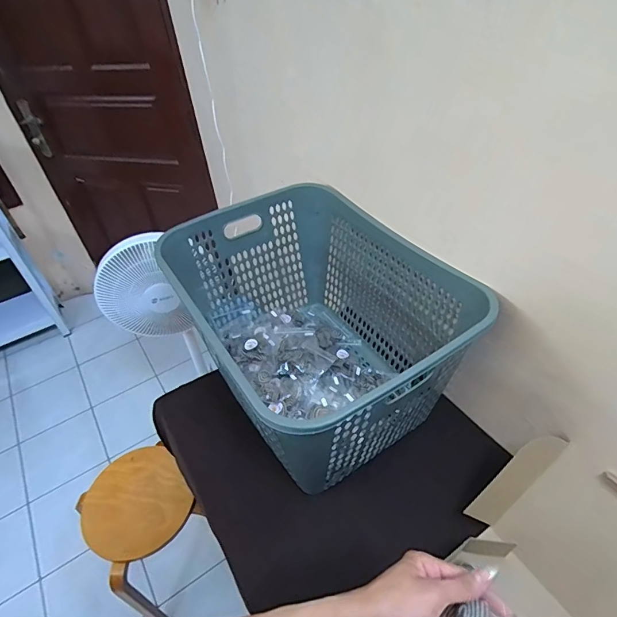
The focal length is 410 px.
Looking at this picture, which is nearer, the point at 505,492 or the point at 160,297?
the point at 505,492

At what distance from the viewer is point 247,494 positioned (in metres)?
0.883

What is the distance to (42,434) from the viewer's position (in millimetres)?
1812

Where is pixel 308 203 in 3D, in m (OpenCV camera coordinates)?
(0.001, -0.253, 0.988)

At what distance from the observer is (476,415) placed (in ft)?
2.661

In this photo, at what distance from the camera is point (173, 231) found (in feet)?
2.792

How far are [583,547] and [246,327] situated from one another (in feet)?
2.454

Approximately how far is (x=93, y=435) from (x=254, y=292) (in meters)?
1.263

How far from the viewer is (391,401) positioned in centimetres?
60.6

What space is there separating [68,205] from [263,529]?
1974 mm

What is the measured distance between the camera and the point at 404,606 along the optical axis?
365mm

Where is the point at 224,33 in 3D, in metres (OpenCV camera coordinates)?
(-0.218, -0.720, 1.077)

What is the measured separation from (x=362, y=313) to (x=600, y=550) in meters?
0.616

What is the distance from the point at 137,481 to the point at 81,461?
0.776 m

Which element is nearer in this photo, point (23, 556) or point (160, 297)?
point (160, 297)

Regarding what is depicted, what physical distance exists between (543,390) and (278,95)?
943 millimetres

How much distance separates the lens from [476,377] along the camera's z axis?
800 millimetres

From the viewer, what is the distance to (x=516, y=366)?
74.0 centimetres

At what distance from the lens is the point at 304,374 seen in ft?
2.828

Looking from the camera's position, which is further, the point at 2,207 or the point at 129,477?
the point at 2,207

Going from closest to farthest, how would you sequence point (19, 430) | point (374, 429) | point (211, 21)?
point (374, 429) → point (211, 21) → point (19, 430)

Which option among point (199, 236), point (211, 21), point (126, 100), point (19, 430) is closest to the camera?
point (199, 236)

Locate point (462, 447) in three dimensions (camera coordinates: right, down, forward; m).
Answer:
(0.302, 0.272, 0.809)
